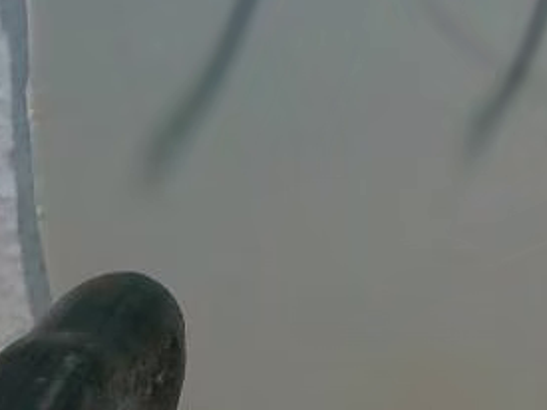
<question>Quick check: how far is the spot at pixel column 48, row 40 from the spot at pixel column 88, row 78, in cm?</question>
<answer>0.9cm</answer>
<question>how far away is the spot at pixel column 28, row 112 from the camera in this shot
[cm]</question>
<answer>14.9cm</answer>
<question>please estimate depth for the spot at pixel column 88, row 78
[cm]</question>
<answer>15.0cm</answer>
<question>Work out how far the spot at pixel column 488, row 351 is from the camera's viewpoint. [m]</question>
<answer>0.182m</answer>
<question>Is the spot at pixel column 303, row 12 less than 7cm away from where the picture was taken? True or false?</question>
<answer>false</answer>
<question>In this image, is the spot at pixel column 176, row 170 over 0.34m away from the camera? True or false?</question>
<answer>false</answer>
